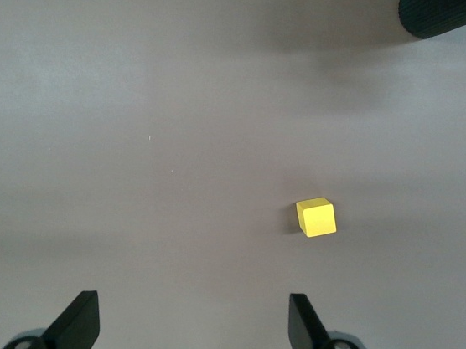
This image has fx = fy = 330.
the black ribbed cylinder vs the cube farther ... cube
